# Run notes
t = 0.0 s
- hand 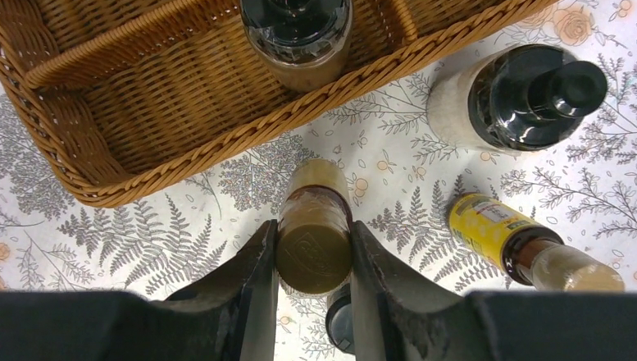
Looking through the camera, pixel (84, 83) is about 28.4 cm away.
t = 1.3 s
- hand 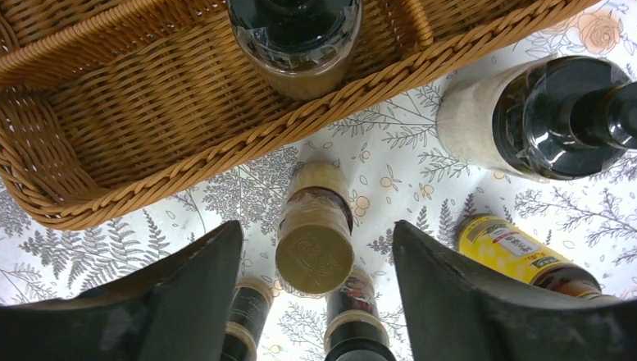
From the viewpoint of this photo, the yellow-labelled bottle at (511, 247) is 21.4 cm away.
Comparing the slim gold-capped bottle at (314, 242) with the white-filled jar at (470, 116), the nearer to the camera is the slim gold-capped bottle.
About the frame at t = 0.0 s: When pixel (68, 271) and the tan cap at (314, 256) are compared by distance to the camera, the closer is the tan cap at (314, 256).
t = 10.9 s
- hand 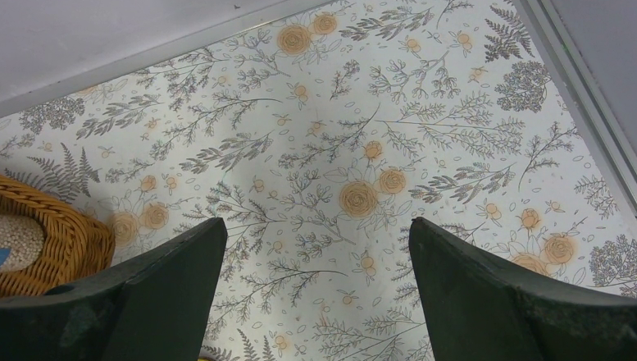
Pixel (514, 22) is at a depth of 40.1 cm.
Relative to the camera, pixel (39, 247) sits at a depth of 37.2 cm.
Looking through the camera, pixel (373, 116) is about 39.2 cm away.
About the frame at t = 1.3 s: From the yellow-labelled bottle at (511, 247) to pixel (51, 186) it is 29.6 cm.
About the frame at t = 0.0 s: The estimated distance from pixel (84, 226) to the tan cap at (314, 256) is 31.1 cm.
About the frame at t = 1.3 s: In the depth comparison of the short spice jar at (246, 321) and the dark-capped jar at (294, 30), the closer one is the dark-capped jar.
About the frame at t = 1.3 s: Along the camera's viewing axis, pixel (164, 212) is 28.3 cm out.
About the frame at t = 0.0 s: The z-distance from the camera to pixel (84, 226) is 32.4 cm.
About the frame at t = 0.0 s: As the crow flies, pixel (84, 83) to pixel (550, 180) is 39.8 cm.
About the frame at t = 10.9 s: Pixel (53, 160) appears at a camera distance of 41.0 cm.
